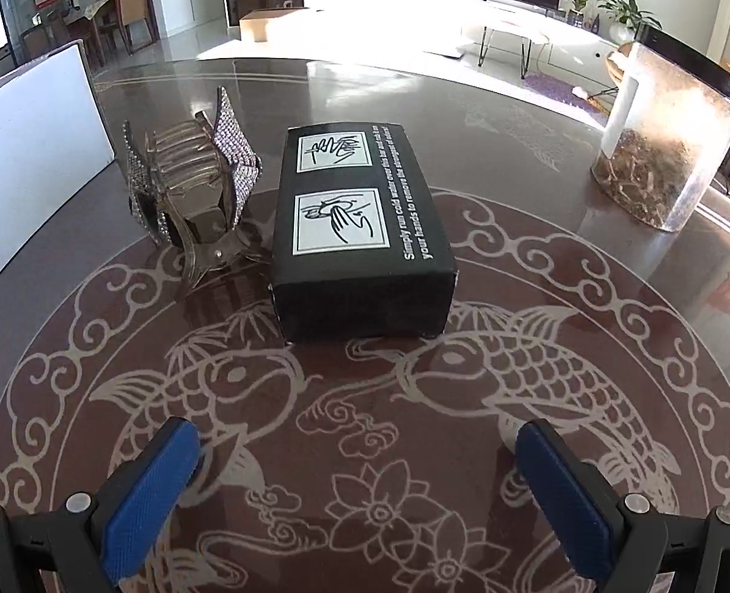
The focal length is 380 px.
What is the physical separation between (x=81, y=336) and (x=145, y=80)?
39.3 centimetres

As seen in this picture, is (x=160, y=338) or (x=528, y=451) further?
(x=160, y=338)

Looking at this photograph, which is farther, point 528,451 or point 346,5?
point 346,5

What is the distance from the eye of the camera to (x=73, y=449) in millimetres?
101

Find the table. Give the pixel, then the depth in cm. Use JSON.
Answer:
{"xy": [562, 150], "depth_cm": 24.1}

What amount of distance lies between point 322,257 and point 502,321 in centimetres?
7.6

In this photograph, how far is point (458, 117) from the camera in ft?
0.855

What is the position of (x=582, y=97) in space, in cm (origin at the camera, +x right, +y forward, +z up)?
(120.1, 160.8, 110.8)

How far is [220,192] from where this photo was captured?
0.408 ft

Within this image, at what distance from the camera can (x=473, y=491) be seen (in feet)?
0.333

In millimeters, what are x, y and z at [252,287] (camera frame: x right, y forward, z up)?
(-46, 150, 4)

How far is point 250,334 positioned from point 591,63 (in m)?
2.636

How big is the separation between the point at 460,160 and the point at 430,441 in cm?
17.1

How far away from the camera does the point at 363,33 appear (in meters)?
2.253

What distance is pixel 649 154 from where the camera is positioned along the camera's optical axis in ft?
0.581

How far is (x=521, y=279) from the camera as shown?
0.513ft

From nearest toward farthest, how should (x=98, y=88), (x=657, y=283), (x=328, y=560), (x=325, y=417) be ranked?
(x=328, y=560), (x=325, y=417), (x=657, y=283), (x=98, y=88)

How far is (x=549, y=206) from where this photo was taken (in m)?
0.193
